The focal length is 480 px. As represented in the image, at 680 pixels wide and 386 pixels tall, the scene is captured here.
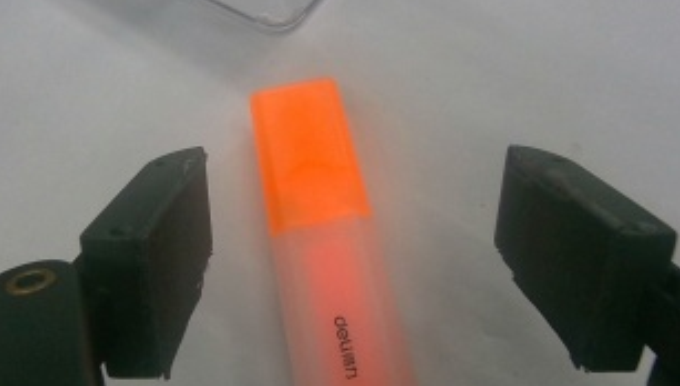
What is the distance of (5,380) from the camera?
1.99 inches

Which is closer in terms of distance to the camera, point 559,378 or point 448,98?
point 559,378

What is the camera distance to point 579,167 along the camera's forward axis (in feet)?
0.291

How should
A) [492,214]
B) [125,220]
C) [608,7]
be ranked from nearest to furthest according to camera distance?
[125,220] → [492,214] → [608,7]

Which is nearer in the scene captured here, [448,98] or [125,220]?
[125,220]

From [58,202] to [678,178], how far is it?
0.167 meters

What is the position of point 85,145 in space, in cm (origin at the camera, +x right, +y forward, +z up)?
(-7.4, 13.7, 1.4)

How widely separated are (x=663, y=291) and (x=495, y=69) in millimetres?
90

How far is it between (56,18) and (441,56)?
12.8 centimetres

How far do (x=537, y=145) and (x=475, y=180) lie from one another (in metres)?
0.021

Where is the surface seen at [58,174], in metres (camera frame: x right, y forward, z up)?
(-0.080, 0.133, 0.005)

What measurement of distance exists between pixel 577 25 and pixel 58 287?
15.7 centimetres

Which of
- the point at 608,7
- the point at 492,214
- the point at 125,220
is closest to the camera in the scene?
the point at 125,220

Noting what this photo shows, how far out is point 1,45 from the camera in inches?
6.01

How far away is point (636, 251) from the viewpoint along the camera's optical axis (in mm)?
70

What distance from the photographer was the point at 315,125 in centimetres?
12.0

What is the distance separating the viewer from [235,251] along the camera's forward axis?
0.404 ft

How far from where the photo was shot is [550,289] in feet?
0.277

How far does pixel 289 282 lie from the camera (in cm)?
10.5

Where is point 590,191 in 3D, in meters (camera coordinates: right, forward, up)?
(0.041, 0.080, 0.000)

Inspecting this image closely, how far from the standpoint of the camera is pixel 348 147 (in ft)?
0.390

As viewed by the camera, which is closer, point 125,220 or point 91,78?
point 125,220

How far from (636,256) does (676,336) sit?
1.1cm
